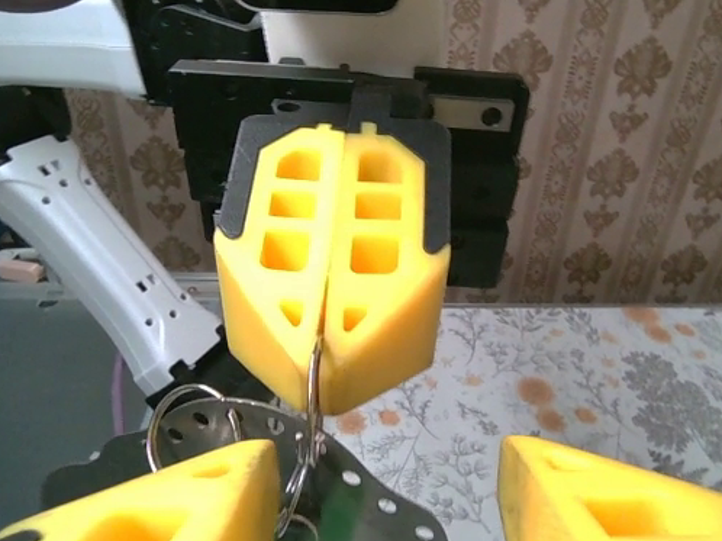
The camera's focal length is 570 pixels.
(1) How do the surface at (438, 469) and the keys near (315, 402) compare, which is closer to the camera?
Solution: the keys near (315, 402)
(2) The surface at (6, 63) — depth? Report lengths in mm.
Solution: 326 millimeters
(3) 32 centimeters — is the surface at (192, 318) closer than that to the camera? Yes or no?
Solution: no
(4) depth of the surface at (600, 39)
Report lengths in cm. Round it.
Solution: 61 centimeters
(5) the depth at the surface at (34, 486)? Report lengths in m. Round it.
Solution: 0.50 meters
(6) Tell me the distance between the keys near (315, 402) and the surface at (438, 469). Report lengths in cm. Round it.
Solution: 45 centimeters
